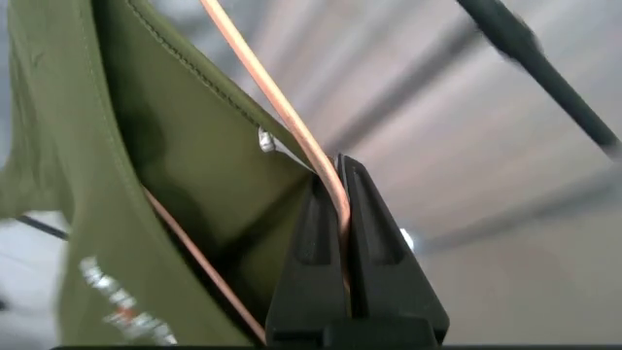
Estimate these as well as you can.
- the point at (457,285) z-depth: 1344 millimetres.
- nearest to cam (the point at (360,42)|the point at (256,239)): The point at (256,239).
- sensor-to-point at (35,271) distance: 874 millimetres.
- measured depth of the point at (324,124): 1222 millimetres.
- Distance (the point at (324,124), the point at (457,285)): 898 millimetres.
